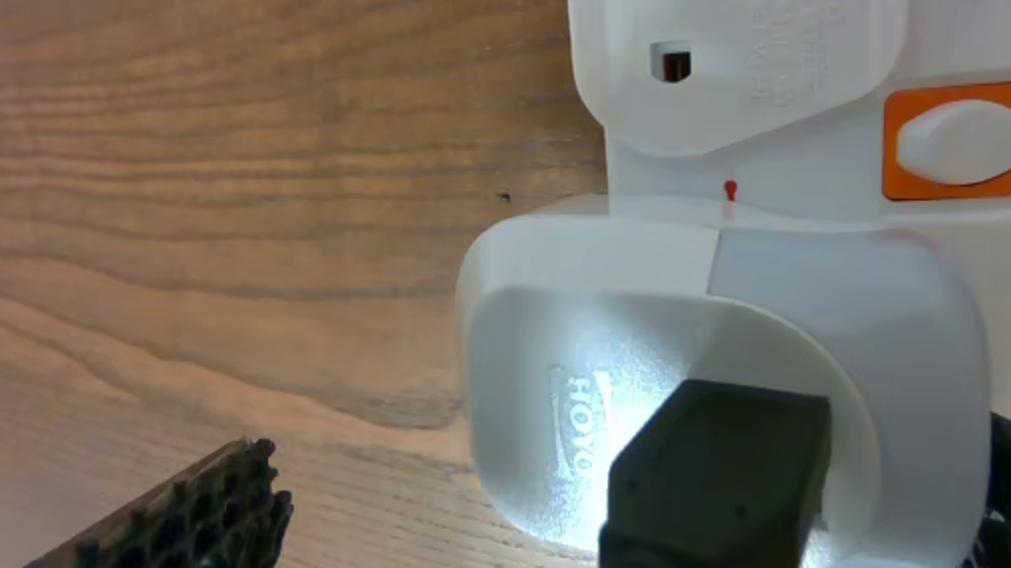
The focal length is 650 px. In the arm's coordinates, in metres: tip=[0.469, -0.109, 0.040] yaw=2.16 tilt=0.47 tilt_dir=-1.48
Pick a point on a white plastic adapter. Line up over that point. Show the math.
White plastic adapter: pixel (652, 284)
Where the gripper would land: (568, 475)
Gap right in the image ≈ 0.014 m
Gap up in the image ≈ 0.034 m
Image right, in the arm's axes = (cos(yaw), sin(yaw)) = (cos(2.16), sin(2.16)) = (-0.556, 0.831)
Image up, in the arm's axes = (-sin(yaw), cos(yaw)) = (-0.831, -0.556)
Move = gap right · image right + gap up · image up = 0.014 · (-0.556, 0.831) + 0.034 · (-0.831, -0.556) = (-0.036, -0.007) m
Goal = tip + move = (0.469, -0.109) + (-0.036, -0.007) = (0.433, -0.116) m
Distance to move = √((-0.036)² + (-0.007)²) = 0.037 m
Lined up before moving (within 0.02 m)? 0.037 ≥ 0.02, so no
